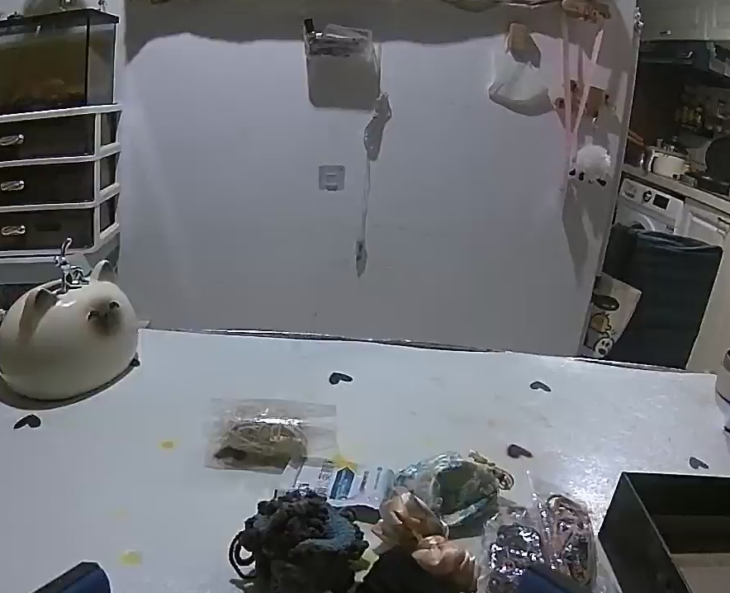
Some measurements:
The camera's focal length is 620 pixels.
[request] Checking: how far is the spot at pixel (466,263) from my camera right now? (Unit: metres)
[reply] 1.45 m.
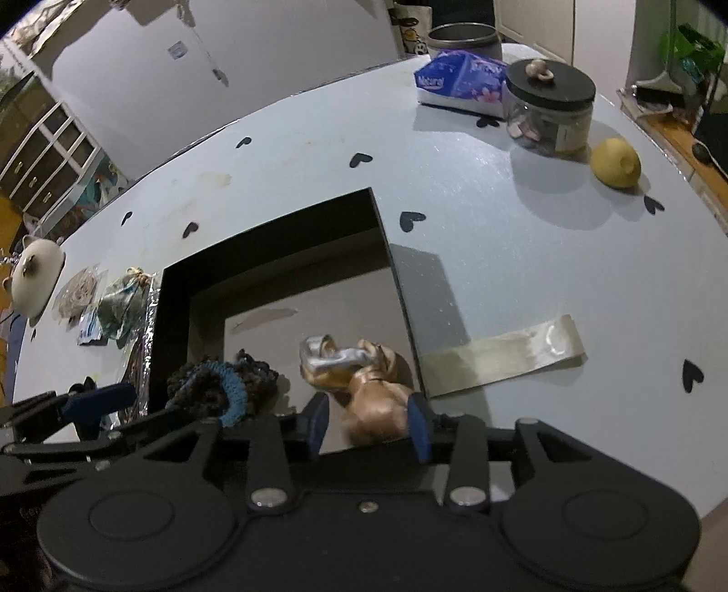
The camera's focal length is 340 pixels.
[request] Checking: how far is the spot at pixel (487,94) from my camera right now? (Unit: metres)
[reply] 0.31 m.
